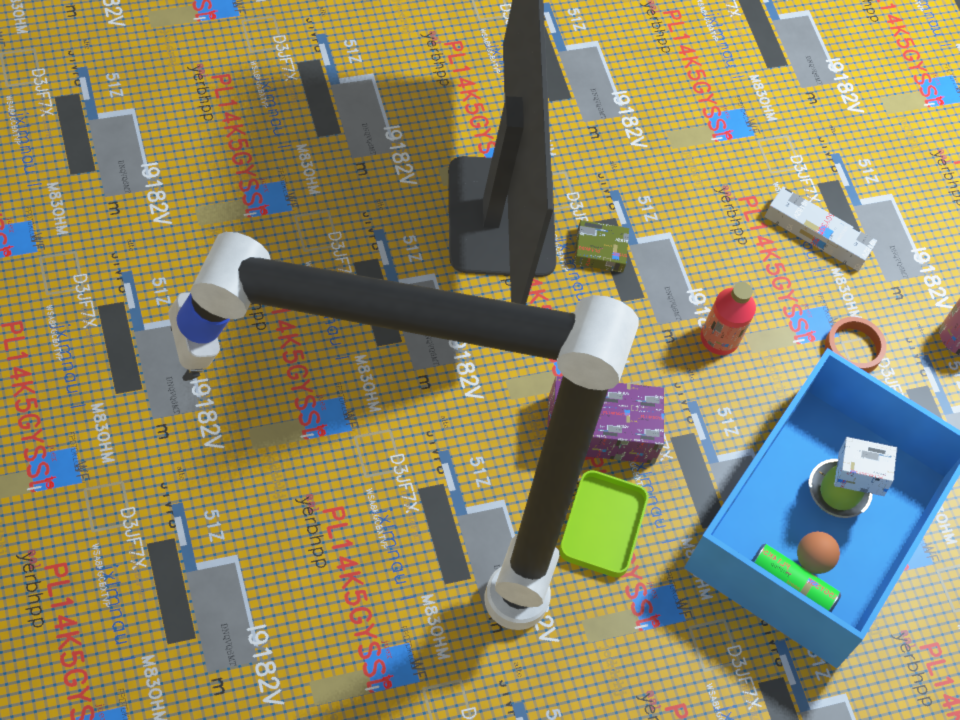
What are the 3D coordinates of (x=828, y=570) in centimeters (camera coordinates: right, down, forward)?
(50.3, 30.4, 258.6)

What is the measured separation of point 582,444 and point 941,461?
2.848ft

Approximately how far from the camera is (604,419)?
8.681 ft

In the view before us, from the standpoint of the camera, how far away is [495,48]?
3.04 meters

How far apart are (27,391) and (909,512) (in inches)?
52.21

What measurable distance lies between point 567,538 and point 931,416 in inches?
22.47

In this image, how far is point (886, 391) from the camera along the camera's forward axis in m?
2.67

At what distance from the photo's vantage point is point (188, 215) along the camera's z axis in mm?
2805

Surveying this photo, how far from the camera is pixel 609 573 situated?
259.1 centimetres

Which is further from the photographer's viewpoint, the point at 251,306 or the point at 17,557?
the point at 251,306

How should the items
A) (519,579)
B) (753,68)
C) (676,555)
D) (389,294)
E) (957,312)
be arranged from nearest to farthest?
(389,294) → (519,579) → (676,555) → (957,312) → (753,68)

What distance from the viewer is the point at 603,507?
8.683 feet

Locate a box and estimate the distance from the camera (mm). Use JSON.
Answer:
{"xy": [601, 246], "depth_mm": 2842}

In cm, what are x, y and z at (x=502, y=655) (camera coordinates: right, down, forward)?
(3.2, 41.5, 251.9)

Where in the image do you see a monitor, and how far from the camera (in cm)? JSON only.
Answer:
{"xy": [517, 176], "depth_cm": 267.5}

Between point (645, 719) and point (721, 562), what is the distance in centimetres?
24.5

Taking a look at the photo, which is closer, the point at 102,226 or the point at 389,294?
the point at 389,294

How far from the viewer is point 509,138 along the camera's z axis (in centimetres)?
264.3

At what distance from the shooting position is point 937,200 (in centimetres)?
300.2
